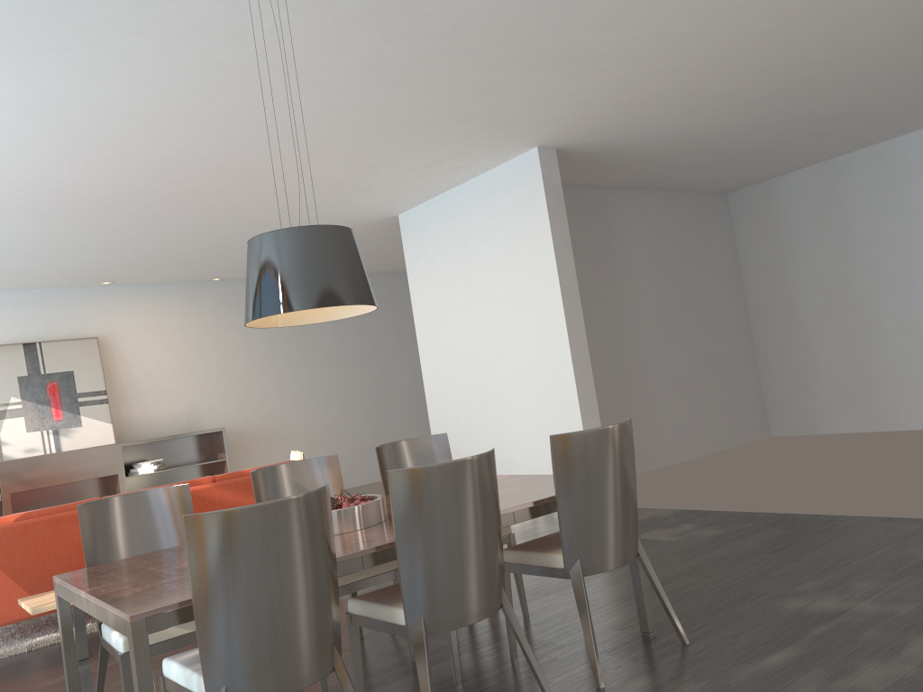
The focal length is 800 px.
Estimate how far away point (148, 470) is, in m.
9.591
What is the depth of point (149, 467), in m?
9.593
